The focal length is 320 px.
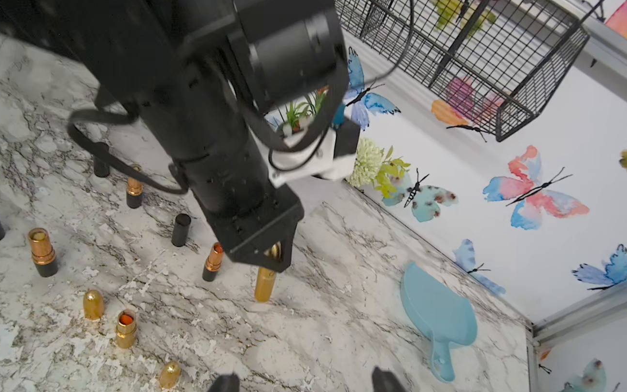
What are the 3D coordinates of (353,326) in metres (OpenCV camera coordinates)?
(0.058, 0.180, 0.477)

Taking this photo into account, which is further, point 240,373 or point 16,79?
point 16,79

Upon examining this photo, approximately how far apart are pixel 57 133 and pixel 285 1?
0.47 meters

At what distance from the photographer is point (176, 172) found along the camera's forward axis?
0.674 feet

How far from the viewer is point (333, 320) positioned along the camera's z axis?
0.47 meters

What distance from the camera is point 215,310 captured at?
0.40 meters

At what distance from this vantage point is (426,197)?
669mm

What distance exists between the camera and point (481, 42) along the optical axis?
0.49m

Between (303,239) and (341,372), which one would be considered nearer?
(341,372)

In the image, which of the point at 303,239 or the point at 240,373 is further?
the point at 303,239

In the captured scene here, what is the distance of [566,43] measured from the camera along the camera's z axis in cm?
42.5

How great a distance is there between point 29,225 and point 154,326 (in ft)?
0.62

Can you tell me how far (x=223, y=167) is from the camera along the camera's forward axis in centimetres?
19.6

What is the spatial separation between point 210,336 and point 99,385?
11.7 centimetres

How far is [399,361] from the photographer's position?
18.67 inches

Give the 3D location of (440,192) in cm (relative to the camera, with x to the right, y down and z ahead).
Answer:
(24.8, -0.5, 65.2)

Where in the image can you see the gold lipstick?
[264, 285]

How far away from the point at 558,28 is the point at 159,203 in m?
0.58
